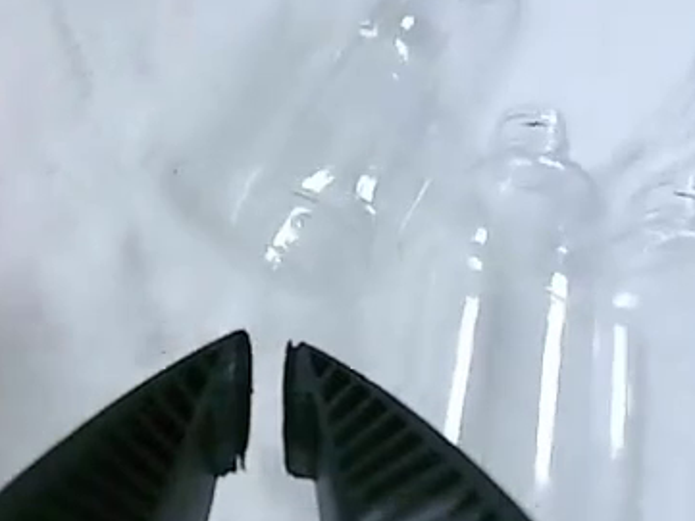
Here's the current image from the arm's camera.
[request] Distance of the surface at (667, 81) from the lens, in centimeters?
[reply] ~29.4 centimeters
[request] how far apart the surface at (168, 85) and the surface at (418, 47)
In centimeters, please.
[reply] ~7.9 centimeters
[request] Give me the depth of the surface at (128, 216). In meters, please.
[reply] ~0.194 meters
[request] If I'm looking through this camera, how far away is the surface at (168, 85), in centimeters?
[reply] ~21.3 centimeters
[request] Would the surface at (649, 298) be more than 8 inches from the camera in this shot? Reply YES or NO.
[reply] YES
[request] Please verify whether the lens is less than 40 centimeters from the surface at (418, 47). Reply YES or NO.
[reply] YES
